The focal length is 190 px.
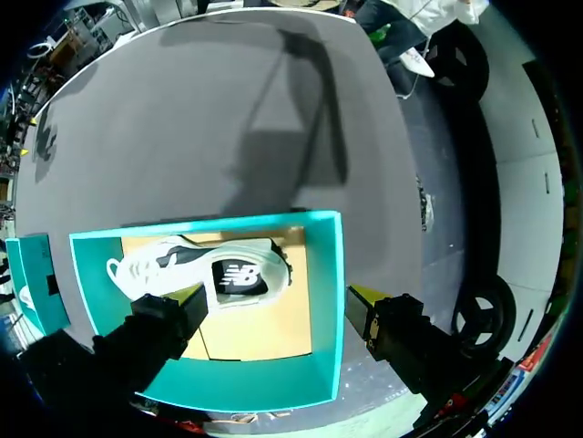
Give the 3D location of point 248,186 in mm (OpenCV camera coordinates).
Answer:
(-61, -53, 314)

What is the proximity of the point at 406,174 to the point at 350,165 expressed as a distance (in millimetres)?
149

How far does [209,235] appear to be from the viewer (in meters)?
0.301

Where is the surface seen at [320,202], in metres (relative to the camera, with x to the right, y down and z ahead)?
(0.061, -0.028, 0.331)

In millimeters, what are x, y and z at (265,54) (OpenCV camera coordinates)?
(-44, -367, 314)

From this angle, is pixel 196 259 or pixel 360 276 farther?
pixel 360 276

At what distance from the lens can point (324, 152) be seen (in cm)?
33.2

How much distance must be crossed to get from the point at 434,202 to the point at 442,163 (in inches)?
16.30

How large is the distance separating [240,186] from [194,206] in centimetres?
8.6

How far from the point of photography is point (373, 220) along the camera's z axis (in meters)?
0.346

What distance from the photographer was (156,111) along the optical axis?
0.285 meters

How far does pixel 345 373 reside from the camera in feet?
1.147

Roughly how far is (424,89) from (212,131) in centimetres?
225.0

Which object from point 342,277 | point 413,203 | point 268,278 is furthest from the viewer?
point 413,203

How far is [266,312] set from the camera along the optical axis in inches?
12.39

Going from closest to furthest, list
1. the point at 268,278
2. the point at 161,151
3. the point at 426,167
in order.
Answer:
1. the point at 268,278
2. the point at 161,151
3. the point at 426,167

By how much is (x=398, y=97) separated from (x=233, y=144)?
5.484 feet

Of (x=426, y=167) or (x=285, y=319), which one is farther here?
(x=426, y=167)

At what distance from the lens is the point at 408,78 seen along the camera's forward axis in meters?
1.263

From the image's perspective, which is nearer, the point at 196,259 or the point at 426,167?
the point at 196,259

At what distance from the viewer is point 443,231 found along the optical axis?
1283mm

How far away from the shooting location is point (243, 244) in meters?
0.293

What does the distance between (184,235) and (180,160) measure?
134 millimetres
